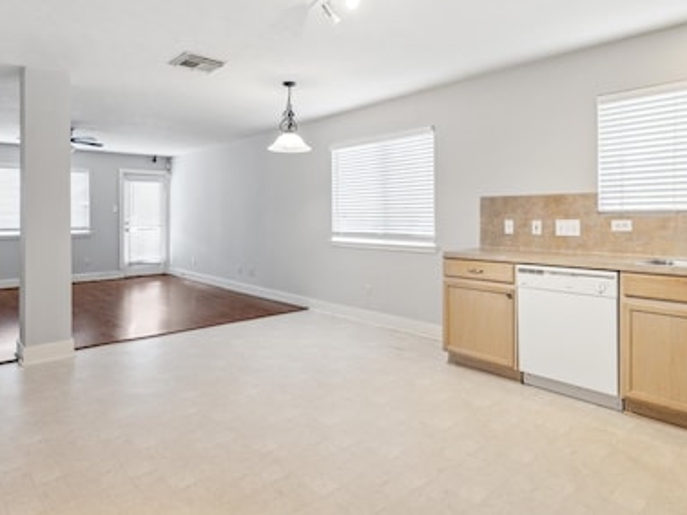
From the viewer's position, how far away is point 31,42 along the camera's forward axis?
3.19 m

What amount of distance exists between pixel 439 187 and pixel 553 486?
2.90 metres

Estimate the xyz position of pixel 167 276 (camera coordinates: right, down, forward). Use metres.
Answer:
(-3.51, 0.35, 9.22)

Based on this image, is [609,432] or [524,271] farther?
[524,271]

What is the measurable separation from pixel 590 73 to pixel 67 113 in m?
4.26

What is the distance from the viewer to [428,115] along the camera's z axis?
4.67 m

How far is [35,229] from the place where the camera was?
12.4 feet

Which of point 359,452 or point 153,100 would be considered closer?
point 359,452

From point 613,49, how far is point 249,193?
5.11 meters

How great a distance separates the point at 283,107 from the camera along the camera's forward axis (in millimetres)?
5320

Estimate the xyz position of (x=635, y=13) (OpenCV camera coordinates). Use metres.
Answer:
(1.81, -1.53, 2.94)

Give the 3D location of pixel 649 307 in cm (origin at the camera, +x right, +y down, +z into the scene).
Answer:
(179, 28, 292)

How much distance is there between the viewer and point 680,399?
285 centimetres

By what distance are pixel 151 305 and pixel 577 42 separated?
5737mm

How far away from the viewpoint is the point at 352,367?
3915 mm

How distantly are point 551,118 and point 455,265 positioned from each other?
140 cm

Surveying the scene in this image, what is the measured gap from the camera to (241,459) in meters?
2.47

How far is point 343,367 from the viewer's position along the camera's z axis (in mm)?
3912

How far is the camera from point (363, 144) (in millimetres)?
5372

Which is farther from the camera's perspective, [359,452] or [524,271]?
[524,271]

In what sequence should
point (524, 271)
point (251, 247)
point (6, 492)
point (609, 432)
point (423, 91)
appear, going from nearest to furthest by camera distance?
1. point (6, 492)
2. point (609, 432)
3. point (524, 271)
4. point (423, 91)
5. point (251, 247)

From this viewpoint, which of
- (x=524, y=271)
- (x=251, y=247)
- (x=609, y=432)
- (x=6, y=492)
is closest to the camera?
(x=6, y=492)

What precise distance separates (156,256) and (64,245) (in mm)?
5673
